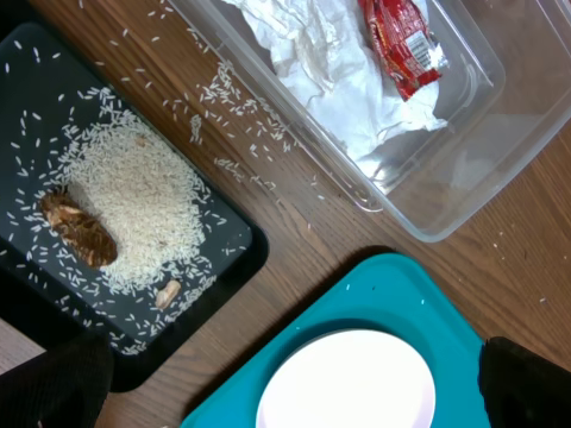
**Question:** Which way to the red wrapper at (x=406, y=46) from the tool tip, left or right?
**Answer:** To grasp the red wrapper at (x=406, y=46), the jaws have to slide right.

**Question:** please estimate depth for the red wrapper at (x=406, y=46)
**Answer:** The range from the camera to the red wrapper at (x=406, y=46) is 31.3 centimeters.

